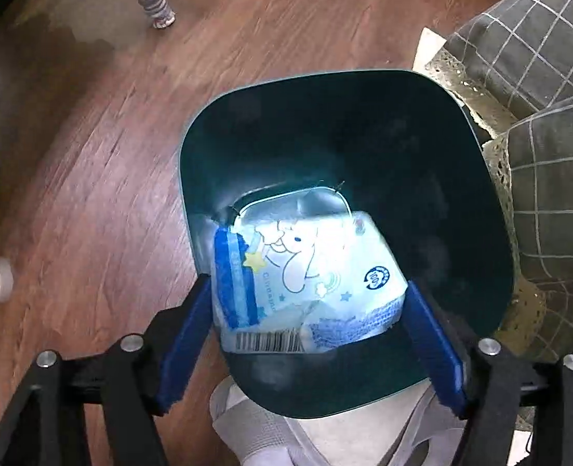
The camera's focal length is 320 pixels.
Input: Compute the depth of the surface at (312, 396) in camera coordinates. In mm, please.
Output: 204 mm
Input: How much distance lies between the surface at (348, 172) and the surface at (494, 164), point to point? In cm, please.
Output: 25.9 cm
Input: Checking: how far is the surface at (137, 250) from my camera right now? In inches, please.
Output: 17.8 in
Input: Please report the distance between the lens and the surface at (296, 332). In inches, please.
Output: 4.5 in
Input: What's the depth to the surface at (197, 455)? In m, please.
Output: 0.422 m
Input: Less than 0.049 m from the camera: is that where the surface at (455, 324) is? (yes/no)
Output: no
